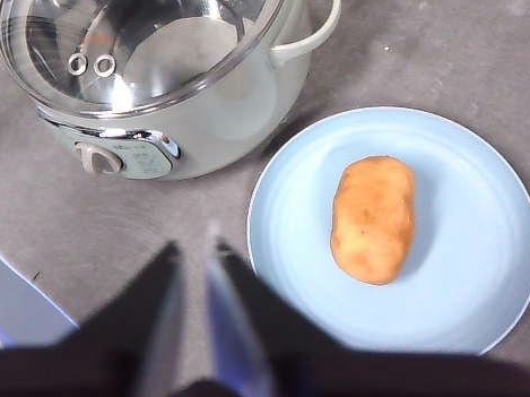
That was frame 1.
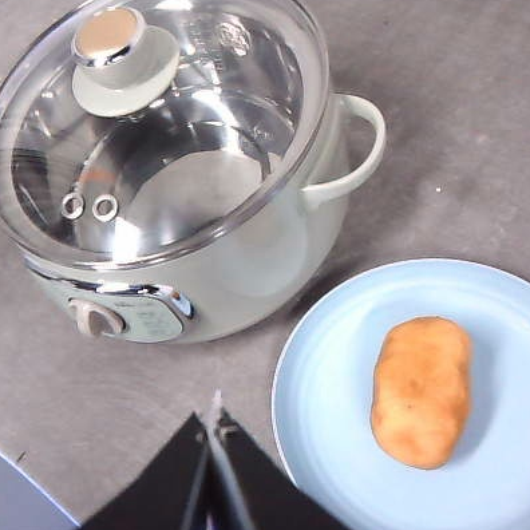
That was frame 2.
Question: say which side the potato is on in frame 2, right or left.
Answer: right

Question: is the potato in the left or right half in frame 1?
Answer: right

